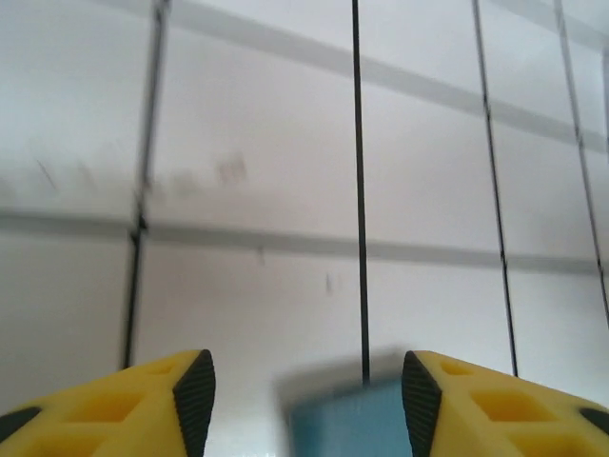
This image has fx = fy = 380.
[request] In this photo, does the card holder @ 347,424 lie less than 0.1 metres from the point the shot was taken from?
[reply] no
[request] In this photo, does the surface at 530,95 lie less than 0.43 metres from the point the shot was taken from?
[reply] yes
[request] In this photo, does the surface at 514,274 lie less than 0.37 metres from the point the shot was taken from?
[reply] yes
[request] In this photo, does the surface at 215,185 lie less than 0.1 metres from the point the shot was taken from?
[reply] no
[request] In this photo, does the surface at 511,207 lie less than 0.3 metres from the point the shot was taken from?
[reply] yes
